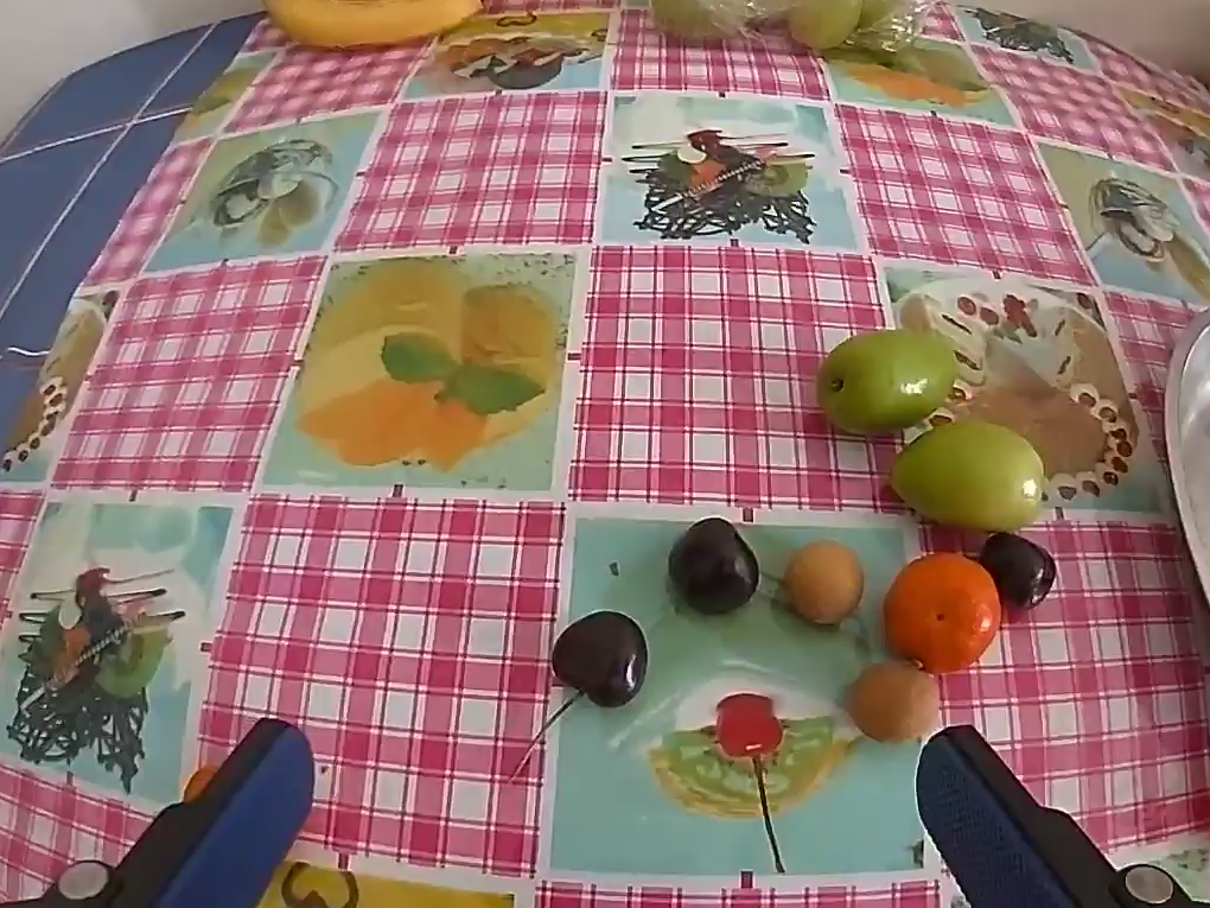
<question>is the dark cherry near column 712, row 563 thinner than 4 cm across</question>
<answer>Yep</answer>
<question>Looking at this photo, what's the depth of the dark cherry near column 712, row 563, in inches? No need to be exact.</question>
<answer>Approx. 8 in</answer>
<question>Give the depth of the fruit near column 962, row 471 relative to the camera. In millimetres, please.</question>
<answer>Approx. 214 mm</answer>
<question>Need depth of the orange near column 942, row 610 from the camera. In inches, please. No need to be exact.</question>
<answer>Approx. 8 in</answer>
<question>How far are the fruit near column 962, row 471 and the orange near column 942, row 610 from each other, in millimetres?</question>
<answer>Approx. 47 mm</answer>
